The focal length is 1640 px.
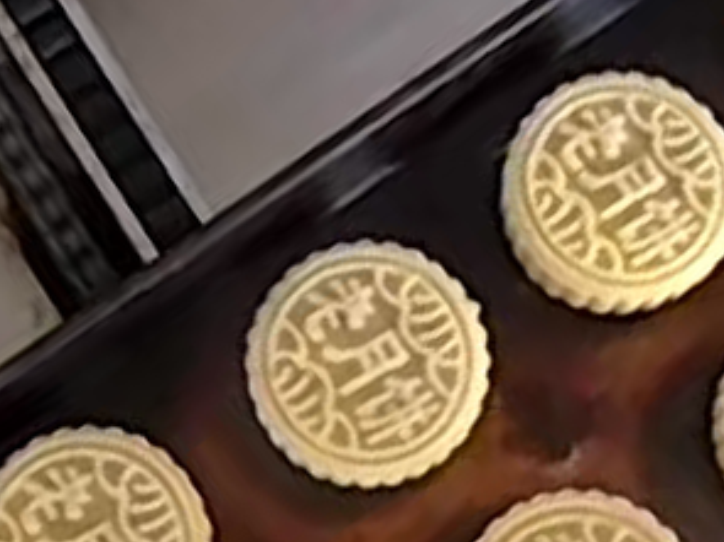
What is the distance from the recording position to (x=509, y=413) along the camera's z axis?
0.515 metres

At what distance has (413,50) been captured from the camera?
0.564 metres

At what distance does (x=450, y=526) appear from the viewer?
0.501 meters

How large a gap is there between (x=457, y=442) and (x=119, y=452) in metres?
0.100

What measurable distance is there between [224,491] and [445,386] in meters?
0.075

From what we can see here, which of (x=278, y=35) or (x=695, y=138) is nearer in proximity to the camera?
(x=695, y=138)

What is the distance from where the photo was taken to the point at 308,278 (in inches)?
19.64

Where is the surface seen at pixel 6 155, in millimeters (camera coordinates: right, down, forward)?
(-118, -38, 538)

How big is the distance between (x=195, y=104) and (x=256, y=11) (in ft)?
0.144

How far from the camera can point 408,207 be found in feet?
1.741

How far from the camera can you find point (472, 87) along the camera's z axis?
0.532 m

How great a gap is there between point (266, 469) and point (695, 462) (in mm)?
132

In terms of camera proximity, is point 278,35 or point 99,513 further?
point 278,35

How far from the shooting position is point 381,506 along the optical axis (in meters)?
0.500

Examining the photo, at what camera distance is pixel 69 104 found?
541mm

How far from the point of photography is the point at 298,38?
22.33 inches

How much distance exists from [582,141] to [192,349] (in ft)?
0.446

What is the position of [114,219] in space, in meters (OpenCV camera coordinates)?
(-0.080, -0.017, 0.530)

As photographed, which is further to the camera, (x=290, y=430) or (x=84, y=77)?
(x=84, y=77)

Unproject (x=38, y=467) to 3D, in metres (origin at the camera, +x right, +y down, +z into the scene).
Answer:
(-0.096, 0.058, 0.484)
